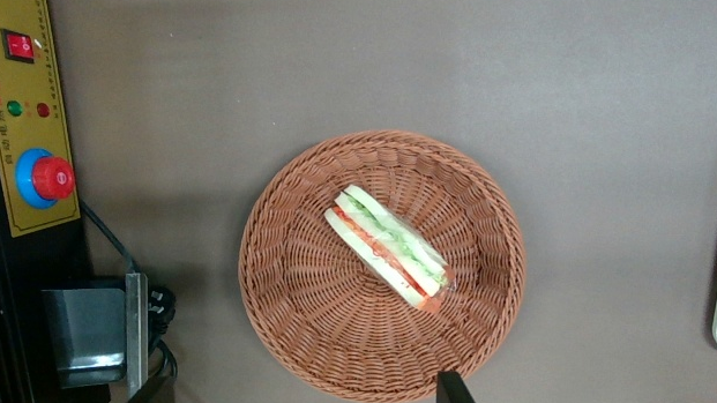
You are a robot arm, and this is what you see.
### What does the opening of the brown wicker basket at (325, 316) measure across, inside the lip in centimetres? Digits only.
27.4

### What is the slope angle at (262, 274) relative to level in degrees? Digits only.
60

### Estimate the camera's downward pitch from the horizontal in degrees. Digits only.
81

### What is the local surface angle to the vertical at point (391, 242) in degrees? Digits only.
43

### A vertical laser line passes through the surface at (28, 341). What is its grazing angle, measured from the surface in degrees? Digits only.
6

